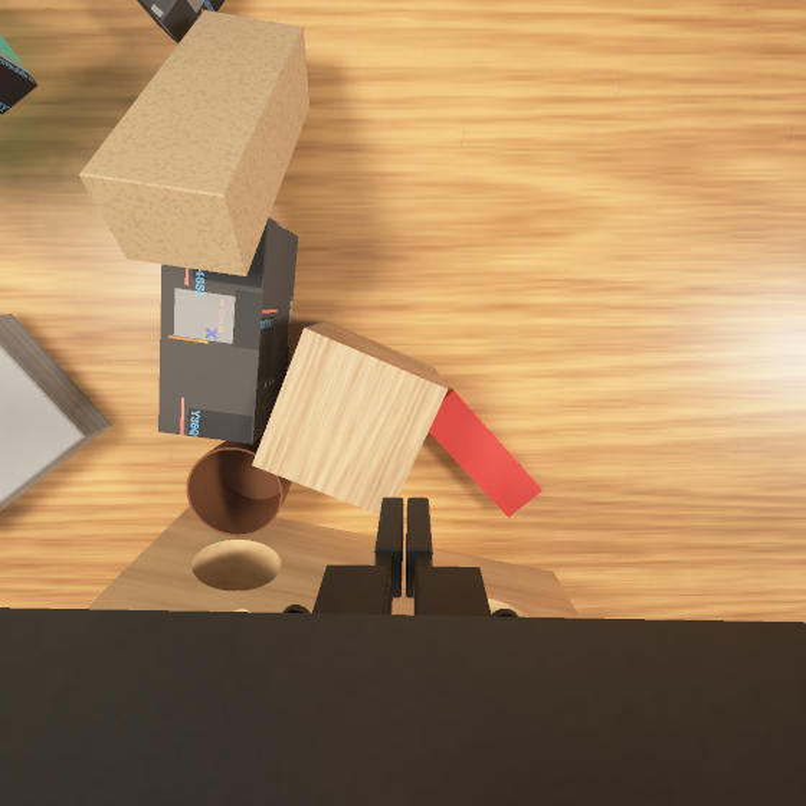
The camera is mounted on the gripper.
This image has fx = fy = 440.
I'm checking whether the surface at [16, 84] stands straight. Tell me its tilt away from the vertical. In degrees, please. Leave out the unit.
0
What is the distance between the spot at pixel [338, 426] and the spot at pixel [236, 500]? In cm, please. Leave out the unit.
10.0
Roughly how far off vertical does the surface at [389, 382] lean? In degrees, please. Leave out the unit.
90
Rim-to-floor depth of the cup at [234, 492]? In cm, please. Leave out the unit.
3.4
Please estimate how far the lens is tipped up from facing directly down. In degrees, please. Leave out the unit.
13
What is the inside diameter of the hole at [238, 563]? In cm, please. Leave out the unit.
4.0
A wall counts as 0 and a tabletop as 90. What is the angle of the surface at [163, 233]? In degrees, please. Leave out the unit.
43
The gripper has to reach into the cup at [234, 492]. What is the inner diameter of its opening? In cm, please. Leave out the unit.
4.4
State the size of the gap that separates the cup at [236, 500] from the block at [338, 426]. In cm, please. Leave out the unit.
0.6
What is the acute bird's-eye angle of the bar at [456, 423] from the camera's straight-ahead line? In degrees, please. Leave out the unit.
38
